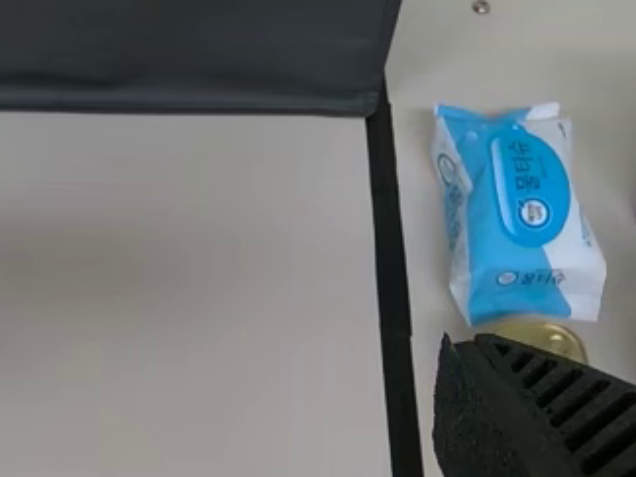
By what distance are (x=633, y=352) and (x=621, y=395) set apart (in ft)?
1.415

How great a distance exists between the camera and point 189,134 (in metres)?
0.537

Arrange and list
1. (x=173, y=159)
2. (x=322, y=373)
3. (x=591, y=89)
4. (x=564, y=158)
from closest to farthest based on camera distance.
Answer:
1. (x=322, y=373)
2. (x=564, y=158)
3. (x=173, y=159)
4. (x=591, y=89)

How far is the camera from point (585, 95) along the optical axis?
0.595 m

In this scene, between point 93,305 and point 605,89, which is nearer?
point 93,305

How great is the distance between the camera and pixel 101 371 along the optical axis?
443mm

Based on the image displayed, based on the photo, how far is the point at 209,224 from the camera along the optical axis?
0.503m

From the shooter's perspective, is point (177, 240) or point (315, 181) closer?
point (177, 240)

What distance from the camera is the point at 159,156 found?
52.5 centimetres

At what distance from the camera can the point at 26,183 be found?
19.77 inches

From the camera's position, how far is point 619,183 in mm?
558

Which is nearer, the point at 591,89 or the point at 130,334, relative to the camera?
the point at 130,334

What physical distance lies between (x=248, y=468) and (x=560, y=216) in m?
0.232

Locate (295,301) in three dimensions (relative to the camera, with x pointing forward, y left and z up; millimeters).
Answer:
(483, 15, -40)

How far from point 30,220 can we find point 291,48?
0.664 ft

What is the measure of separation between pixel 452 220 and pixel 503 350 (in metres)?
0.397

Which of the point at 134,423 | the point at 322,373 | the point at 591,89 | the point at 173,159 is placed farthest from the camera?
the point at 591,89

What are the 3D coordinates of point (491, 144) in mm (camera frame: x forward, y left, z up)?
(489, -104, 56)

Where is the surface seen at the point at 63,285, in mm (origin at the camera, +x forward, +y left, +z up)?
(468, 159, -29)

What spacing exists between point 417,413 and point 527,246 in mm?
116

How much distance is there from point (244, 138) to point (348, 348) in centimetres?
16.8

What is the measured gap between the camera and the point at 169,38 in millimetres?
493

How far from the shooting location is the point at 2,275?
46.6cm
